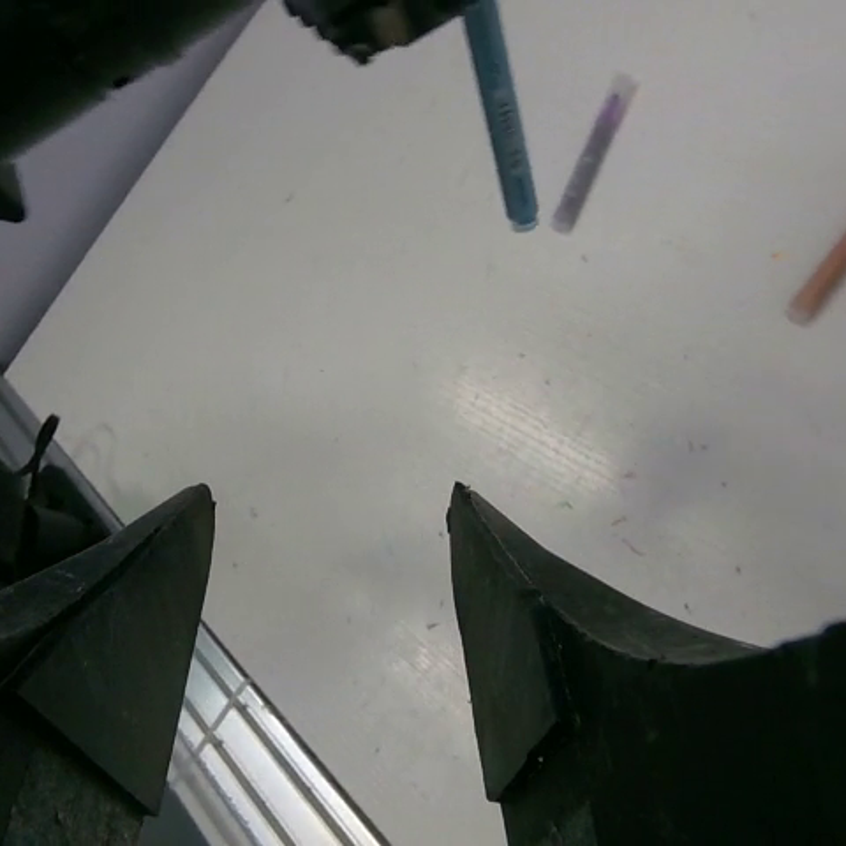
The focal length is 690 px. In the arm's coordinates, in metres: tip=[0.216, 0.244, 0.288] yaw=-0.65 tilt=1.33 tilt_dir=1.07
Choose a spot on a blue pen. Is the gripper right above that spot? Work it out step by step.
Blue pen: pixel (492, 74)
Where the gripper would land: (608, 635)
Error right in the image: about 0.038 m (as if seen from straight overhead; perspective puts the point's pixel left of the landing spot)
Error up in the image: about 0.133 m
Image right, in the arm's axes = (cos(yaw), sin(yaw)) = (cos(-0.65), sin(-0.65)) = (0.796, -0.605)
Image up, in the arm's axes = (-sin(yaw), cos(yaw)) = (0.605, 0.796)
Move = error right * image right + error up * image up = 0.038 * (0.796, -0.605) + 0.133 * (0.605, 0.796) = (0.111, 0.083) m
New position = tip + move = (0.216, 0.244) + (0.111, 0.083) = (0.327, 0.327) m
Length of the move = sqrt(0.111^2 + 0.083^2) = 0.139 m
Lined up (within 0.02 m)? 0.139 >= 0.02, so no
